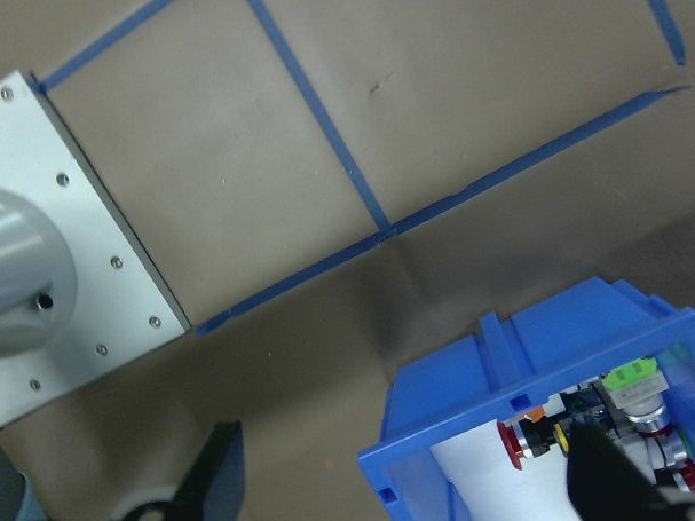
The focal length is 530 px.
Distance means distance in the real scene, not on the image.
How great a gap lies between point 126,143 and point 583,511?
394 mm

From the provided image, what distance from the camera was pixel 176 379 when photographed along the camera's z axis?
1.493ft

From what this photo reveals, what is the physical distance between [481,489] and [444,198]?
0.232 m

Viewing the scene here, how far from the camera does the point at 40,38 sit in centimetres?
39.6

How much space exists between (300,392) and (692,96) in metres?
0.364

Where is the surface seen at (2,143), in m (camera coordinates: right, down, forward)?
(-0.248, -0.084, 0.383)

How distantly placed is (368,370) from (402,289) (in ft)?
0.248

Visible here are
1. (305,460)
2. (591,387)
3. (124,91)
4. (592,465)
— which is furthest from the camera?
(305,460)

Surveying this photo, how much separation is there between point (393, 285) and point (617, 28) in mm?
236

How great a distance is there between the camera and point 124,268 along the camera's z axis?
1.408 ft

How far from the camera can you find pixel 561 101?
37.0cm

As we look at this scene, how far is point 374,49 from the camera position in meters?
0.375

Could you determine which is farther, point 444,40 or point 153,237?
point 153,237

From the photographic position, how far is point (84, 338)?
44.8cm

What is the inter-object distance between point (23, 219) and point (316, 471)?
31.0cm

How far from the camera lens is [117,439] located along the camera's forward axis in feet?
1.557

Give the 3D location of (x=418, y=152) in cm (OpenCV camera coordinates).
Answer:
(5.2, -7.9, 38.9)

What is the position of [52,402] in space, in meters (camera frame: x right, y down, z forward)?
(-0.263, 0.126, 0.471)

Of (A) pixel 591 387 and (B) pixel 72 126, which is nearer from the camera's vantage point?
(A) pixel 591 387

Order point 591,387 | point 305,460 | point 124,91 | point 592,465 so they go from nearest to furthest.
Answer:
point 592,465 < point 591,387 < point 124,91 < point 305,460

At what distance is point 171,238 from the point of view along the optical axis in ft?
1.398

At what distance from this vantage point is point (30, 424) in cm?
48.1

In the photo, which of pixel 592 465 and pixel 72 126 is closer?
pixel 592 465
